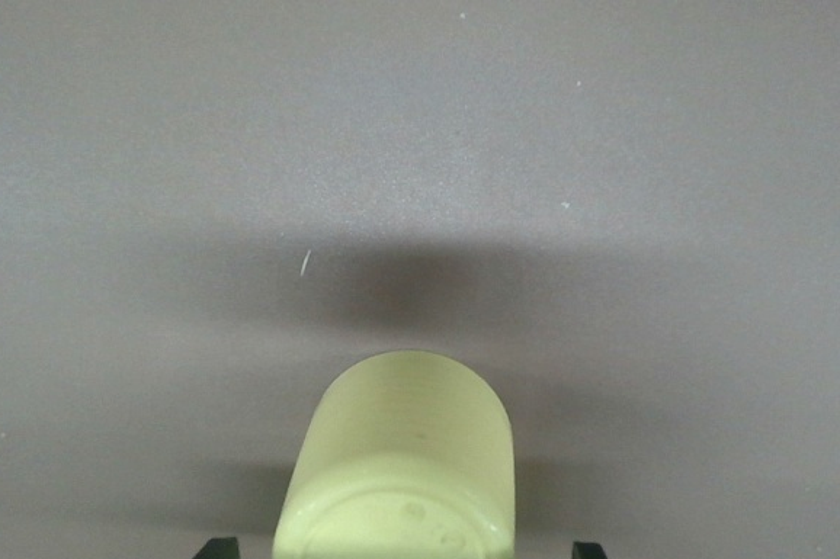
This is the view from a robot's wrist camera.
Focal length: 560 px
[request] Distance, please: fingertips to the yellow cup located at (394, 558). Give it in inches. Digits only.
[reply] 1.6
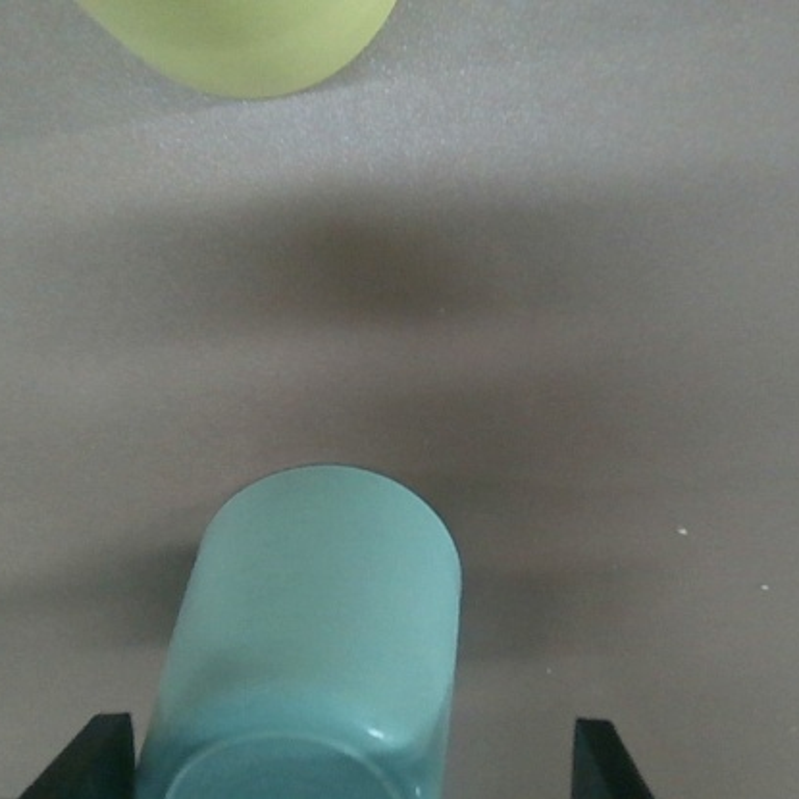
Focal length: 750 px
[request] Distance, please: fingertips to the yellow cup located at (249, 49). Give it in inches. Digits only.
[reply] 5.4
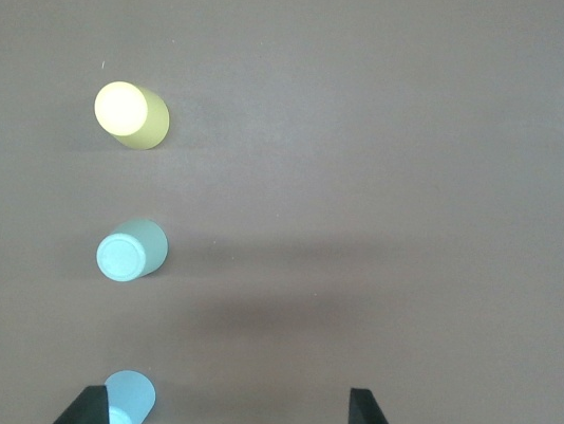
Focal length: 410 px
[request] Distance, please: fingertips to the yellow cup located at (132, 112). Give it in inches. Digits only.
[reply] 14.4
